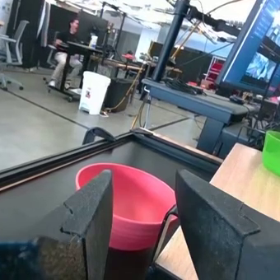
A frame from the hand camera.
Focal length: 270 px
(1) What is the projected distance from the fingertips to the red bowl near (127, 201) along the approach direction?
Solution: 0.268 meters
